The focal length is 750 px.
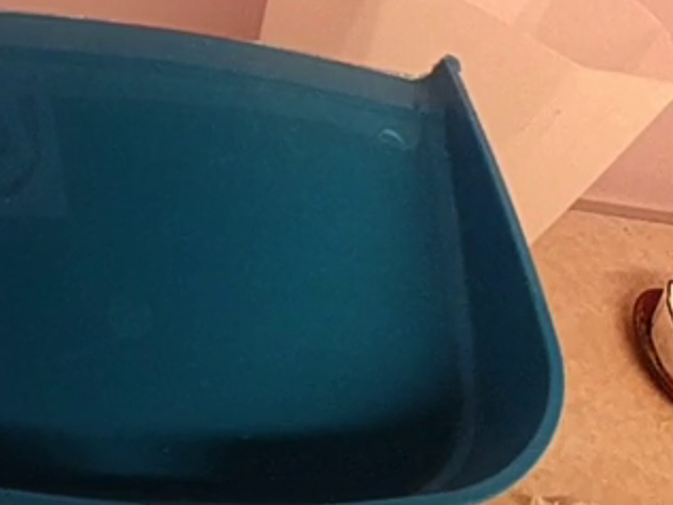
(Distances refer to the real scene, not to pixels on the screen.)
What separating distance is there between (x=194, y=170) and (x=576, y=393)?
0.527 meters

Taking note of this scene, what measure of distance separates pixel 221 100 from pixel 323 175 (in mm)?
25

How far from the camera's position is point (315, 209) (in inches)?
5.63

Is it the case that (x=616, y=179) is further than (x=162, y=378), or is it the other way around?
(x=616, y=179)

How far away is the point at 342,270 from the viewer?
139 mm

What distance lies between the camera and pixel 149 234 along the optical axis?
127 millimetres

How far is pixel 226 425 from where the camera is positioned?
116 millimetres

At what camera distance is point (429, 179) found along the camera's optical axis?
6.23 inches

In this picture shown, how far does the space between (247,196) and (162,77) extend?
3.1cm

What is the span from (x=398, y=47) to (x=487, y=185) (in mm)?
169

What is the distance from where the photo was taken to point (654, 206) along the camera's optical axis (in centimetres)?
91.3

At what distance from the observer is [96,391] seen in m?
0.111

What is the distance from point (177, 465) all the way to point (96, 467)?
1.3 centimetres

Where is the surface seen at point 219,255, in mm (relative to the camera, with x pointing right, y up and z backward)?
(-20, -1, -130)

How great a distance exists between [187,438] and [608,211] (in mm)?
827

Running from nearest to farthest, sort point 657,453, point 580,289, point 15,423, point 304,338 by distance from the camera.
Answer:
point 15,423, point 304,338, point 657,453, point 580,289

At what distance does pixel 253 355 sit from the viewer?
124mm

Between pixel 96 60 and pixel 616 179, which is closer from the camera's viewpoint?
pixel 96 60

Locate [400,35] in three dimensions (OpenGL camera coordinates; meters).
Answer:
(0.028, 0.088, -0.298)

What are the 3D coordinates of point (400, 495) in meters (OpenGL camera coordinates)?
(0.011, -0.040, -0.121)

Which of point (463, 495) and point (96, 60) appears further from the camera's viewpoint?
point (96, 60)

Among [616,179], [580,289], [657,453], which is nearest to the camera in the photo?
[657,453]

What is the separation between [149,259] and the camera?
125 mm
